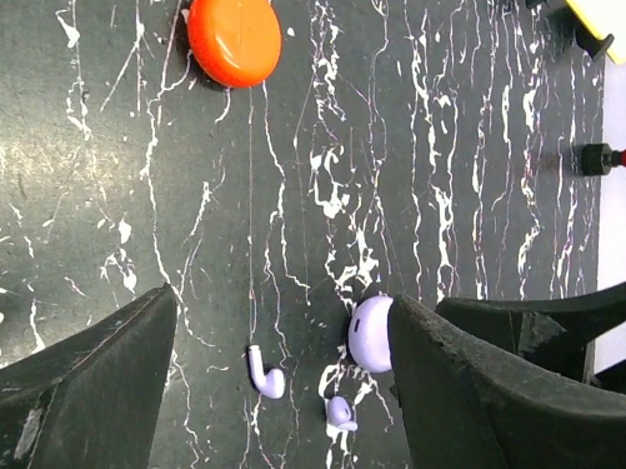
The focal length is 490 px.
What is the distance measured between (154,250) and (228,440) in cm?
11.0

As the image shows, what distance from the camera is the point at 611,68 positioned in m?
0.685

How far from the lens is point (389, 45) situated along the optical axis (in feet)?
1.110

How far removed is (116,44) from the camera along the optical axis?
0.671ft

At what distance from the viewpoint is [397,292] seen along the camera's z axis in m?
0.355

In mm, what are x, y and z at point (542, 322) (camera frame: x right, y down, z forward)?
(141, 54, 308)

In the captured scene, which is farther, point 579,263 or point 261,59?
point 579,263

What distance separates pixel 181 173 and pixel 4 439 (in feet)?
0.591

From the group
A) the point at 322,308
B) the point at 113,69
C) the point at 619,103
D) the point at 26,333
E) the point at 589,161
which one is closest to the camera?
the point at 26,333

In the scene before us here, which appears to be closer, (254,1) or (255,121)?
(254,1)

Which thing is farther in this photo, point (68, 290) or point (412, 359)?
point (68, 290)

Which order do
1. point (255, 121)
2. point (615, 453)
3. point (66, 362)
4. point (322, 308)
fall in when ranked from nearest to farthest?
point (615, 453) → point (66, 362) → point (255, 121) → point (322, 308)

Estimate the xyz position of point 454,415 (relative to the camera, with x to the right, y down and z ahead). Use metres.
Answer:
(0.026, 0.033, 0.091)

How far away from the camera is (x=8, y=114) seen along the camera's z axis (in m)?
0.176

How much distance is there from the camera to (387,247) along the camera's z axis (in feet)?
1.131

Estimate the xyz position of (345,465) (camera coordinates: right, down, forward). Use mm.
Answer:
(21, 153, 323)

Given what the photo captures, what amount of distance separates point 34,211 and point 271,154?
0.410 ft

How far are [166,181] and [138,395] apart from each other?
131mm

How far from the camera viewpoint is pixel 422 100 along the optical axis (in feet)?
1.209

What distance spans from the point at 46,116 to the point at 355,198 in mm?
188

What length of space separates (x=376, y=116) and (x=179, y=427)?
0.225 metres

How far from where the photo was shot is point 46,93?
185mm

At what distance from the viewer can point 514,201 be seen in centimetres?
48.7
